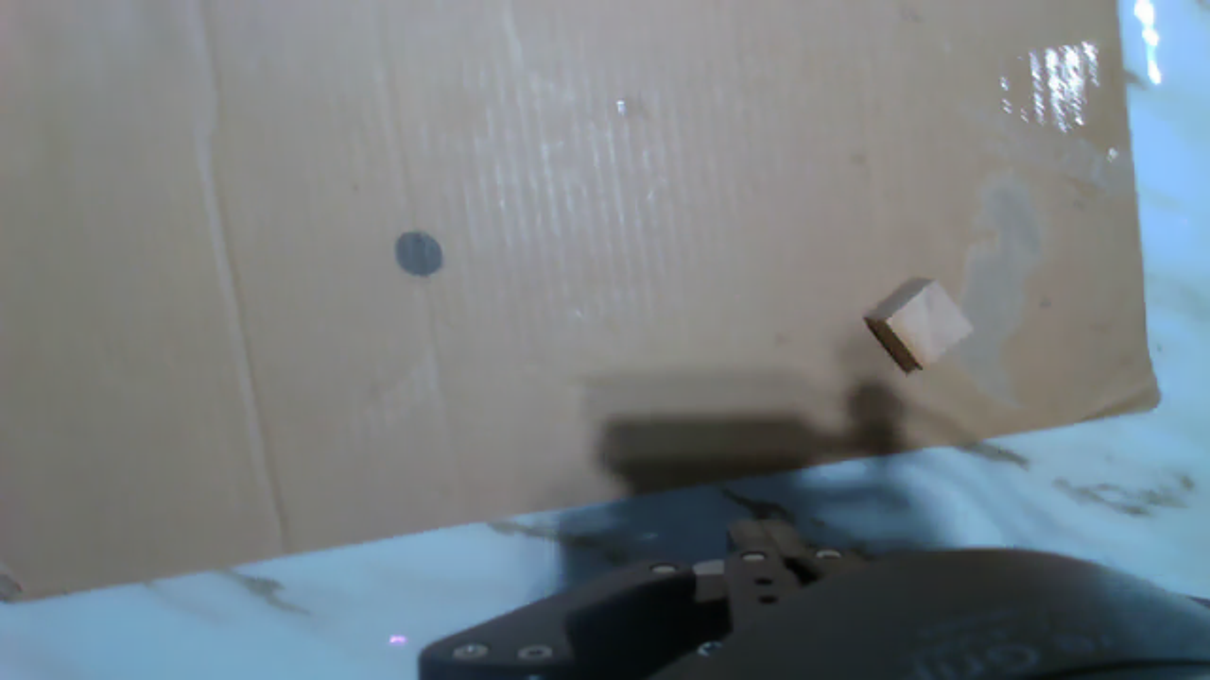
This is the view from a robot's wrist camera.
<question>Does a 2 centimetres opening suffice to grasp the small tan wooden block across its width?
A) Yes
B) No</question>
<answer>B</answer>
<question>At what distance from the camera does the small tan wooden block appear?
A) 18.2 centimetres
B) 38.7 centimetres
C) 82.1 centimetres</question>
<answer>B</answer>
